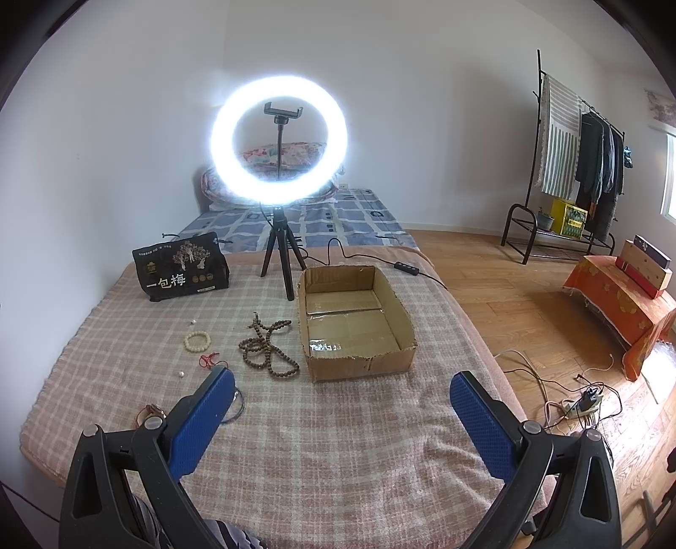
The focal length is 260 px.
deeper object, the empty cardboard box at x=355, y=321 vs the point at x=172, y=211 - The point at x=172, y=211.
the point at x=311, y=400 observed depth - 35.5 cm.
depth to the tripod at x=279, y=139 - 42.6 cm.
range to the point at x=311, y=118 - 139.9 cm.
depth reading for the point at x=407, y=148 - 158.9 cm.
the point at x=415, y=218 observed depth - 189.7 cm.
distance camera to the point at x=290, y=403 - 35.1 cm.
